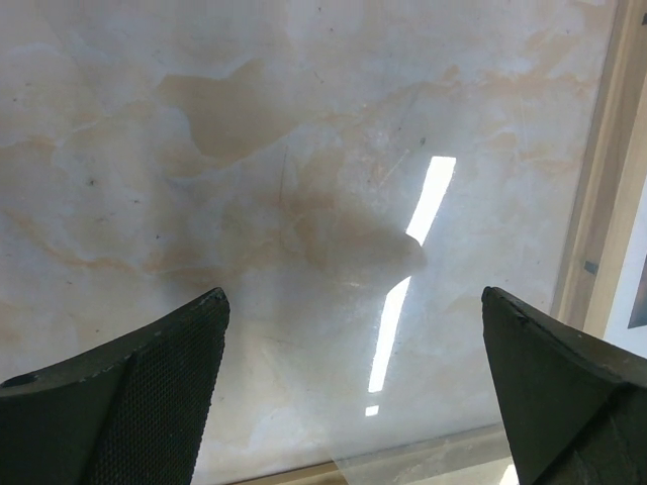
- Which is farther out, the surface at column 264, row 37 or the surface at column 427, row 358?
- the surface at column 427, row 358
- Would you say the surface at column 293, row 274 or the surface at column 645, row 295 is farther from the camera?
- the surface at column 645, row 295
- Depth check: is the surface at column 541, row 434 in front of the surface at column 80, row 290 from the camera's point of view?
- yes
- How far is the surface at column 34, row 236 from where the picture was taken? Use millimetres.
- approx. 133 millimetres
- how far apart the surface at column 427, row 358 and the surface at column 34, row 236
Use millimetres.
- approx. 152 millimetres
